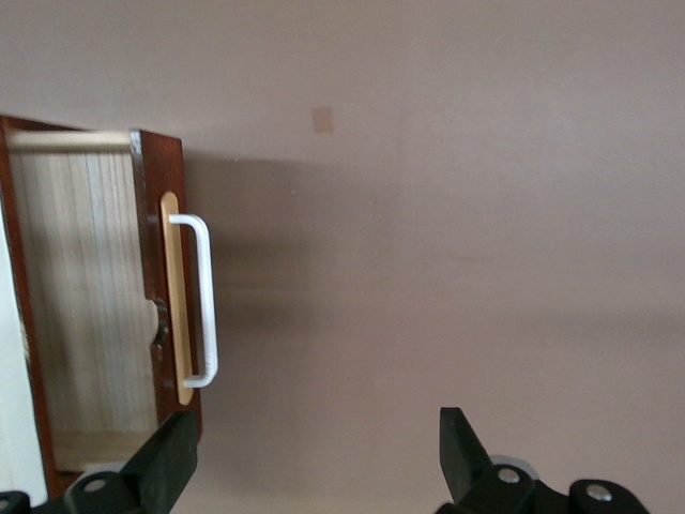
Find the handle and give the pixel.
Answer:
(208, 299)

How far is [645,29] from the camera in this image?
1.521ft

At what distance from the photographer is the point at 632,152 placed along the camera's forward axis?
49.1 cm

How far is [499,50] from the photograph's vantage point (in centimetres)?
47.6

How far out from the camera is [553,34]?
469 mm

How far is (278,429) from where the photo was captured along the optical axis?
23.33 inches

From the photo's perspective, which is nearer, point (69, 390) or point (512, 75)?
point (69, 390)

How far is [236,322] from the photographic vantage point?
0.562 meters

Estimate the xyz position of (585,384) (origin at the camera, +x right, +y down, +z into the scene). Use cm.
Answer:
(32.3, 16.4, 55.4)

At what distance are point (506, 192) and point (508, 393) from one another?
0.271 m

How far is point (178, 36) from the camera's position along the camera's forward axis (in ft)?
1.612

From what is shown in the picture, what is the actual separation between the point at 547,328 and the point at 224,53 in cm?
53.1

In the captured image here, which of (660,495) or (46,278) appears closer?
(46,278)

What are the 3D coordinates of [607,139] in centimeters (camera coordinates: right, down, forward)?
(31.0, -14.6, 48.9)

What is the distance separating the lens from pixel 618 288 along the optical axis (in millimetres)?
525

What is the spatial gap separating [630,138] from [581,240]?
0.424 ft

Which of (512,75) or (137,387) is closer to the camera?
(137,387)

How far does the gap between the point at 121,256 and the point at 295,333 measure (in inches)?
9.36
